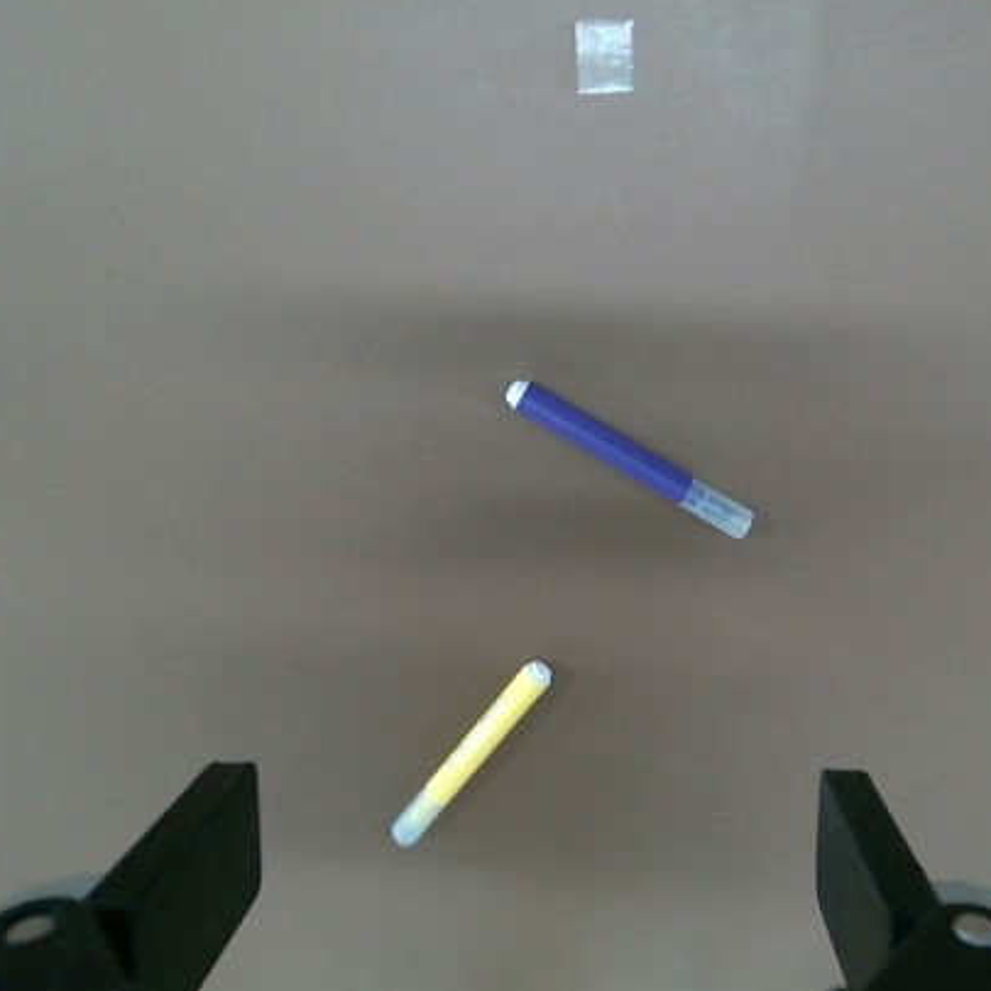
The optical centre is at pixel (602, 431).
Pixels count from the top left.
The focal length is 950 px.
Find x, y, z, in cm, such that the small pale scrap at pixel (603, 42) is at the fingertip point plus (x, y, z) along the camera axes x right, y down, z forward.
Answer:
(1.1, -22.9, 24.2)
